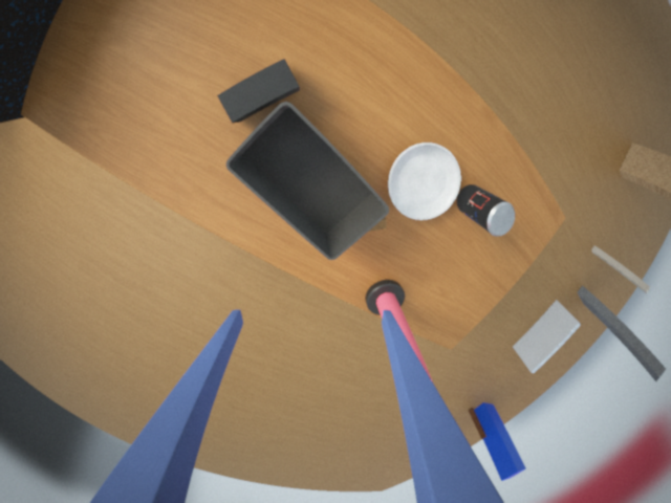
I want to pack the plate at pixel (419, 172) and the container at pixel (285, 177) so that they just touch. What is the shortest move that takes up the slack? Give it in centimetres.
2.6 cm
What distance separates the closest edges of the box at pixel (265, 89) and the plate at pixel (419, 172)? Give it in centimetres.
20.5 cm
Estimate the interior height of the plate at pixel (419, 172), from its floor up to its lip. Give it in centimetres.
1.5 cm
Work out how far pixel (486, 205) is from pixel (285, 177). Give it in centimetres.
35.8 cm
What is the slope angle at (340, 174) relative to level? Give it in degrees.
0 deg
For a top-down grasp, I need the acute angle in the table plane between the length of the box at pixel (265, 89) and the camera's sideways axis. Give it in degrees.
25 deg
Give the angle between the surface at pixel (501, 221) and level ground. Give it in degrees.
0 deg
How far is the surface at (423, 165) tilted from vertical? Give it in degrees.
90 deg
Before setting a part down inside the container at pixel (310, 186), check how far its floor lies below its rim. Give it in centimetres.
10.1 cm
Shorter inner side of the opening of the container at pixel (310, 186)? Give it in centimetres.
11.7 cm
